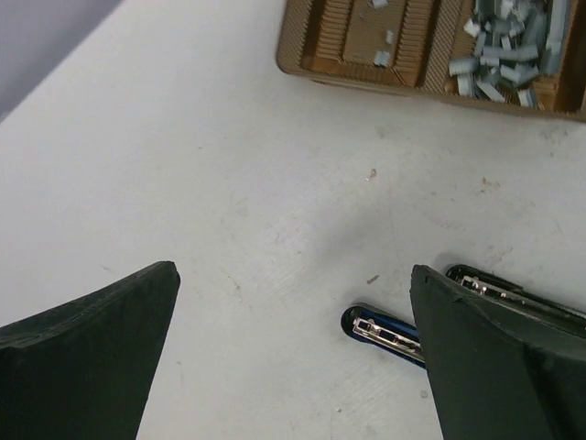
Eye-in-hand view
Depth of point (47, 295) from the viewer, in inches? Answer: Around 16.2 in.
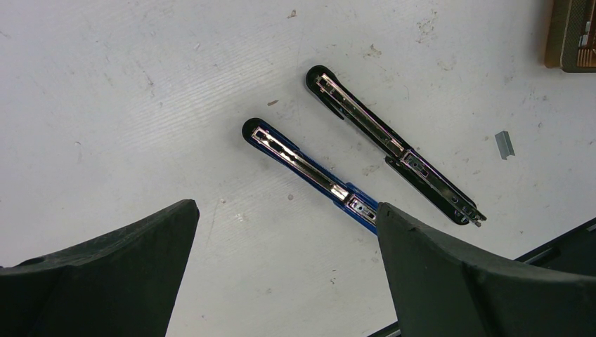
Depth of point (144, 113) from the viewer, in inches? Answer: Around 12.3 in.
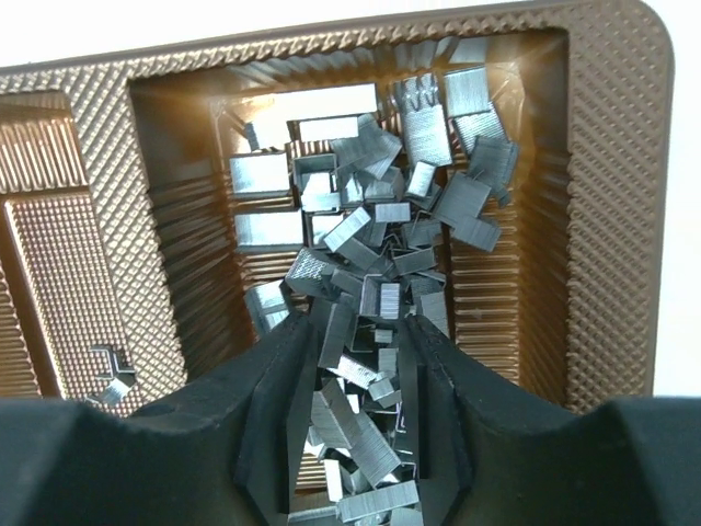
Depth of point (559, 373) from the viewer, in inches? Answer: Around 4.7 in.
